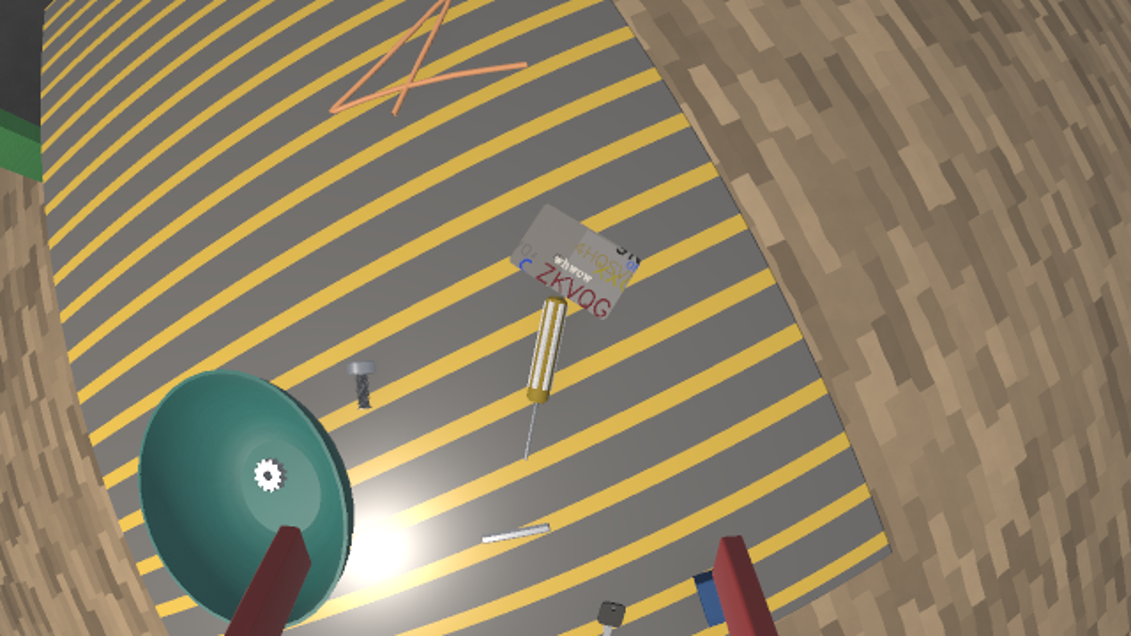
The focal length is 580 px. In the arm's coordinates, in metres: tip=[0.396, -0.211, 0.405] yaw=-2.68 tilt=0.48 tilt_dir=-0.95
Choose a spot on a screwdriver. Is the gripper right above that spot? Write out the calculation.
Screwdriver: at (545, 355)
Where the gripper would land: (573, 426)
Gap right in the image ≈ -0.020 m
Gap up in the image ≈ 0.052 m
Image right, in the arm's axes = (cos(yaw), sin(yaw)) = (cos(-2.68), sin(-2.68)) = (-0.895, -0.445)
Image up, in the arm's axes = (-sin(yaw), cos(yaw)) = (0.445, -0.895)
Move = gap right · image right + gap up · image up = -0.020 · (-0.895, -0.445) + 0.052 · (0.445, -0.895) = (0.041, -0.038) m
New position = tip + move = (0.396, -0.211) + (0.041, -0.038) = (0.437, -0.249) m
Length of the move = √(0.041² + (-0.038)²) = 0.056 m
Lined up (within 0.02 m)? 0.056 ≥ 0.02, so no
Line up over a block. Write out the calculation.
Block: at (709, 598)
Where the gripper would land: (573, 426)
Gap right in the image ≈ 0.102 m
Gap up in the image ≈ -0.129 m
Image right, in the arm's axes = (cos(yaw), sin(yaw)) = (cos(-2.68), sin(-2.68)) = (-0.895, -0.445)
Image up, in the arm's axes = (-sin(yaw), cos(yaw)) = (0.445, -0.895)
Move = gap right · image right + gap up · image up = 0.102 · (-0.895, -0.445) + (-0.129) · (0.445, -0.895) = (-0.149, 0.070) m
New position = tip + move = (0.396, -0.211) + (-0.149, 0.070) = (0.247, -0.141) m
Length of the move = √((-0.149)² + 0.070²) = 0.165 m
Already lined up (within 0.02 m)? 0.165 ≥ 0.02, so no
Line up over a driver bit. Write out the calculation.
Driver bit: at (516, 532)
Where the gripper would land: (573, 426)
Gap right in the image ≈ -0.041 m
Gap up in the image ≈ -0.081 m
Image right, in the arm's axes = (cos(yaw), sin(yaw)) = (cos(-2.68), sin(-2.68)) = (-0.895, -0.445)
Image up, in the arm's axes = (-sin(yaw), cos(yaw)) = (0.445, -0.895)
Move = gap right · image right + gap up · image up = -0.041 · (-0.895, -0.445) + (-0.081) · (0.445, -0.895) = (0.001, 0.091) m
New position = tip + move = (0.396, -0.211) + (0.001, 0.091) = (0.397, -0.120) m
Length of the move = √(0.001² + 0.091²) = 0.091 m
Already lined up (within 0.02 m)? 0.091 ≥ 0.02, so no
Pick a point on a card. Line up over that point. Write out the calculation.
Card: at (575, 262)
Where the gripper would land: (573, 426)
Gap right in the image ≈ 0.001 m
Gap up in the image ≈ 0.123 m
Image right, in the arm's axes = (cos(yaw), sin(yaw)) = (cos(-2.68), sin(-2.68)) = (-0.895, -0.445)
Image up, in the arm's axes = (-sin(yaw), cos(yaw)) = (0.445, -0.895)
Move = gap right · image right + gap up · image up = 0.001 · (-0.895, -0.445) + 0.123 · (0.445, -0.895) = (0.054, -0.111) m
New position = tip + move = (0.396, -0.211) + (0.054, -0.111) = (0.450, -0.322) m
Length of the move = √(0.054² + (-0.111)²) = 0.123 m
Already lined up (within 0.02 m)? 0.123 ≥ 0.02, so no
